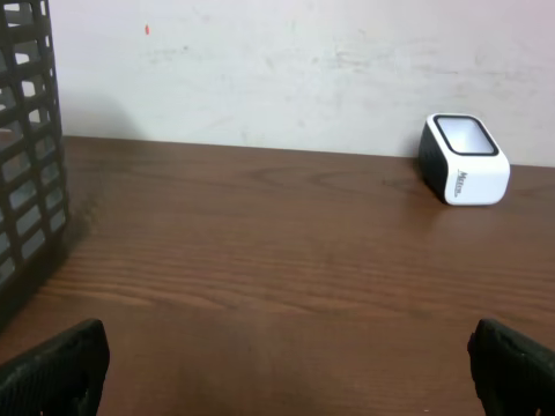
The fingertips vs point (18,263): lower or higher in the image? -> lower
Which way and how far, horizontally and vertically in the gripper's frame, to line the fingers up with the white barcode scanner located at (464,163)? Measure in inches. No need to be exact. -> 9 right, 3 down
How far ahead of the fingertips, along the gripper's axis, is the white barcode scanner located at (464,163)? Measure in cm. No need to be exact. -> 38
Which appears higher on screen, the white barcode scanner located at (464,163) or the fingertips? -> the white barcode scanner located at (464,163)
